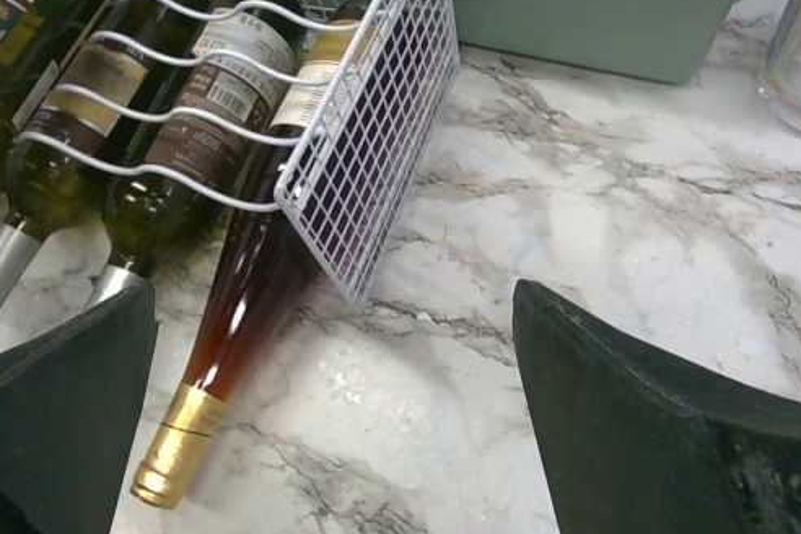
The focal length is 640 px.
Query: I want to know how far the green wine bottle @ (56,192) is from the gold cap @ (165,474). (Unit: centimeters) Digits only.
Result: 20.3
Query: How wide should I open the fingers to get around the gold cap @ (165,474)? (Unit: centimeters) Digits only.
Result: 2.8
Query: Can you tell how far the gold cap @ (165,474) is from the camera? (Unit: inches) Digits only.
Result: 13.2
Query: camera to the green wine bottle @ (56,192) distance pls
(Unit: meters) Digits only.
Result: 0.424
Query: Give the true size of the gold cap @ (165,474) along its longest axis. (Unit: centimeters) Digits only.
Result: 6.2
